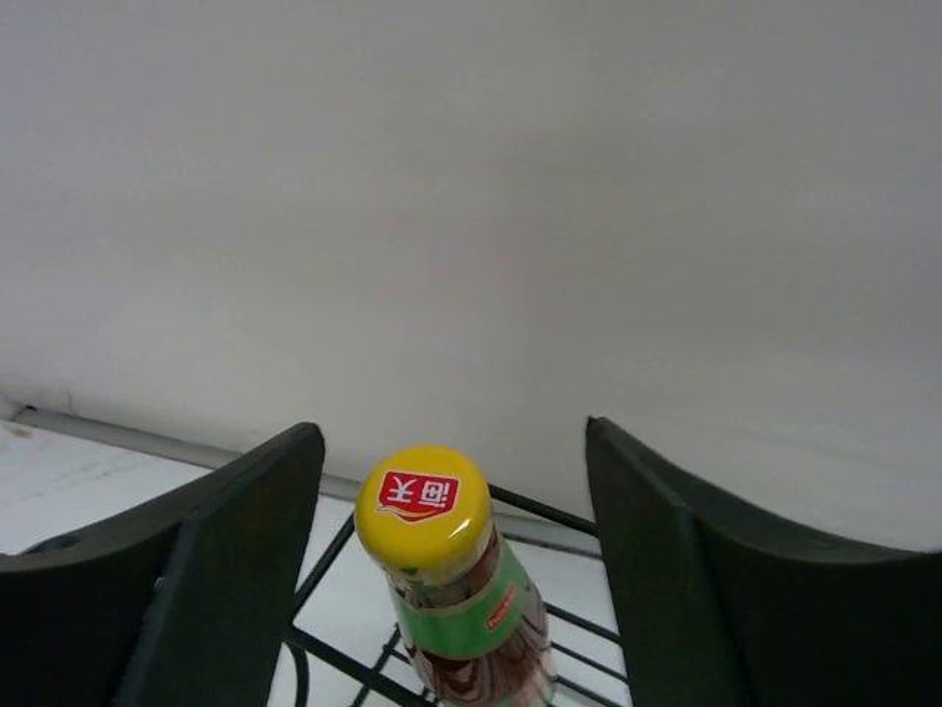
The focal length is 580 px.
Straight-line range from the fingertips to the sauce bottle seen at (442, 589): 0.039 metres.
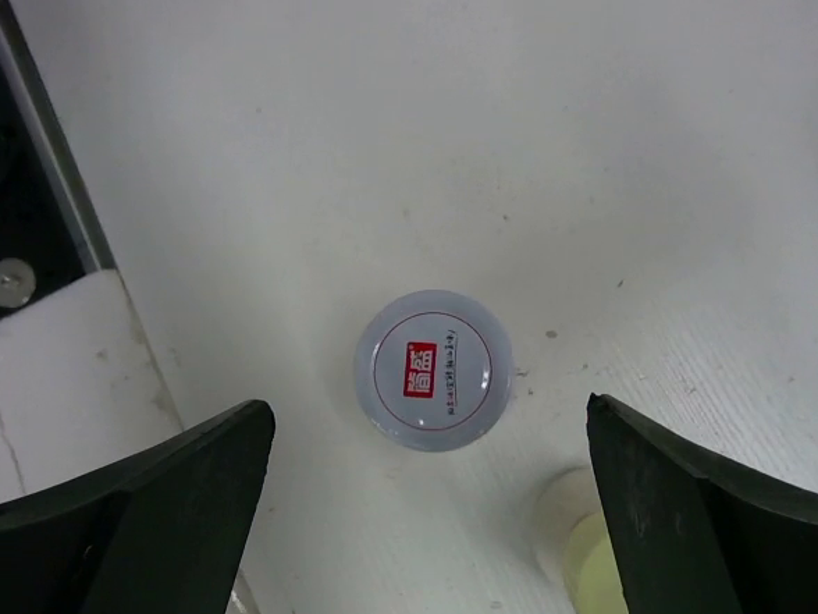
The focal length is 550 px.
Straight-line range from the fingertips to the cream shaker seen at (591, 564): 0.083 metres.
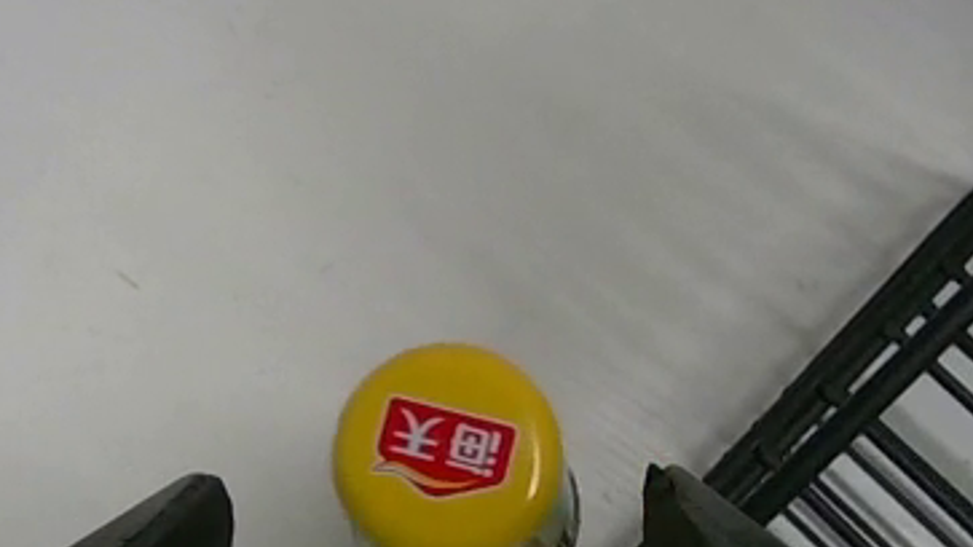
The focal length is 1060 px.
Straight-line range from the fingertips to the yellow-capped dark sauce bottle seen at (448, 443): 0.007 metres.
